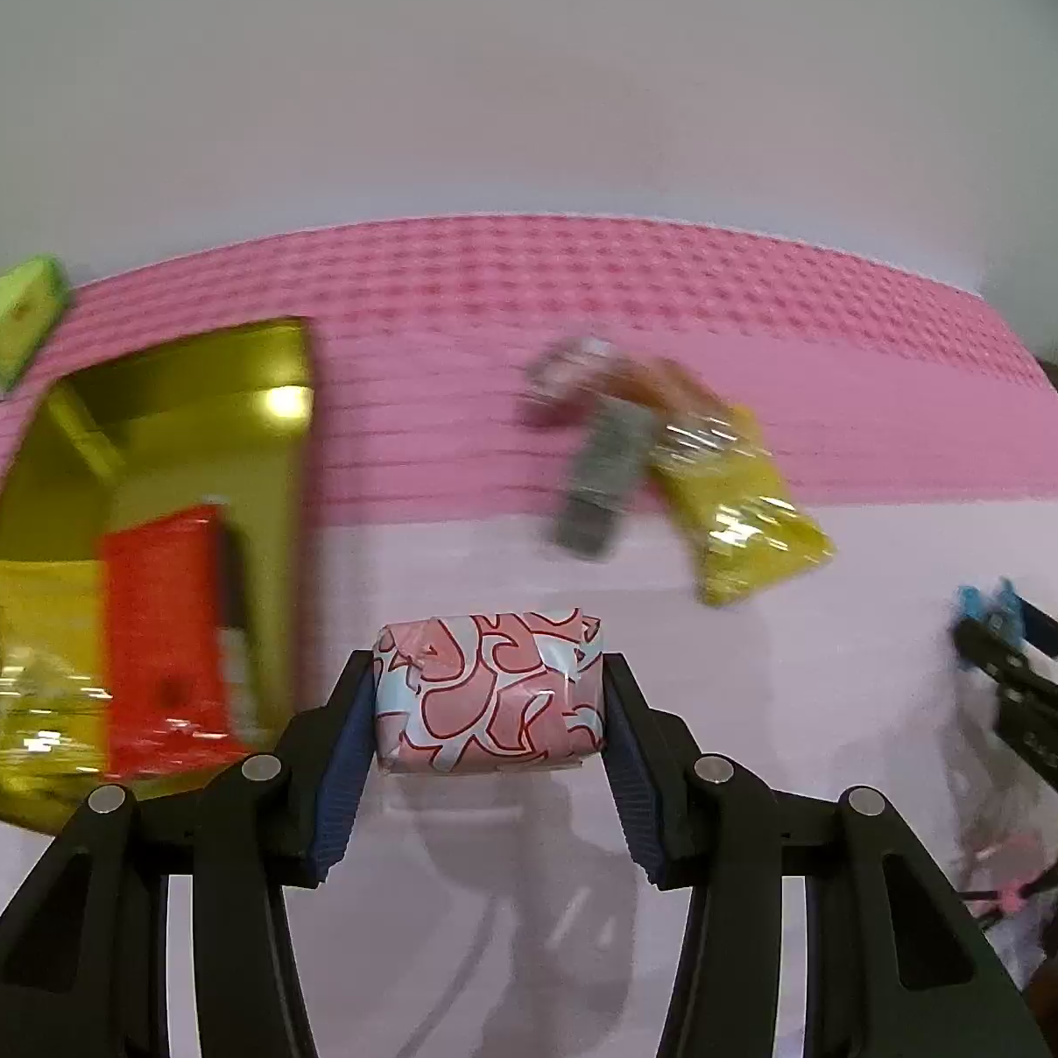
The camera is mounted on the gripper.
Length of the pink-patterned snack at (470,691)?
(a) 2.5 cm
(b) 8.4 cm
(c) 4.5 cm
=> c
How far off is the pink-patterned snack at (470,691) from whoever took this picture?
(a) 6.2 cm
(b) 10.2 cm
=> b
